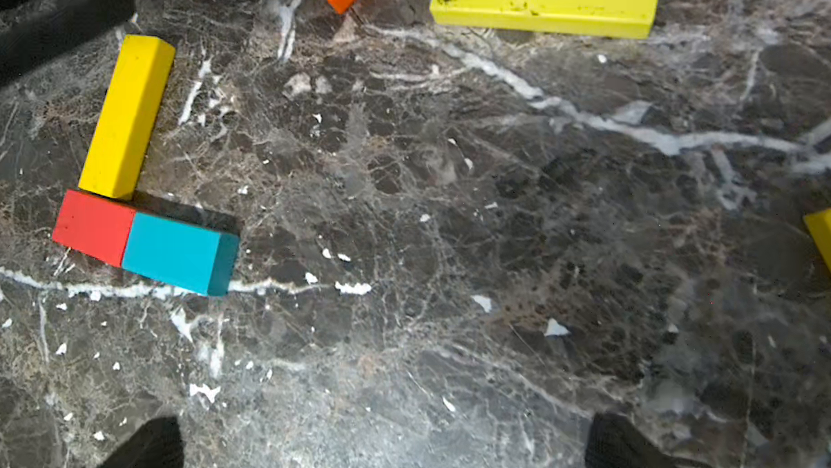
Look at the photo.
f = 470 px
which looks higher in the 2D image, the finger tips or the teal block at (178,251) The teal block at (178,251).
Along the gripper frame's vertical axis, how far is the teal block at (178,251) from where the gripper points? 2.0 in down.
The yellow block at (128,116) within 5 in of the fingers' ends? No.
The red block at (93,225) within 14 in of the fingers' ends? Yes.
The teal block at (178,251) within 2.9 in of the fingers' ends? No.
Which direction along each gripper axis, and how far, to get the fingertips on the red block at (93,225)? 6.3 in left, 2.1 in down and 6.2 in forward.
